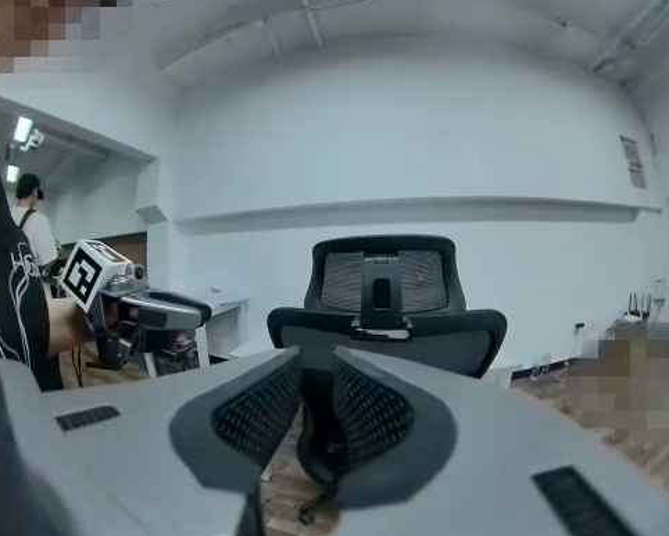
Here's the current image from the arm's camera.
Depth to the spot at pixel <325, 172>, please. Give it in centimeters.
138.9 cm
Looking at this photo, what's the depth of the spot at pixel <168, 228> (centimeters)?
166.0 cm
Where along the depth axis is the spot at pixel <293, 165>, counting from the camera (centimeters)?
142.2 cm
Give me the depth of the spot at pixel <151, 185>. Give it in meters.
1.502 m
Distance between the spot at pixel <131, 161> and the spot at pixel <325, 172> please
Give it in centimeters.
266.9 cm
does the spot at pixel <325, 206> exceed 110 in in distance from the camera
No
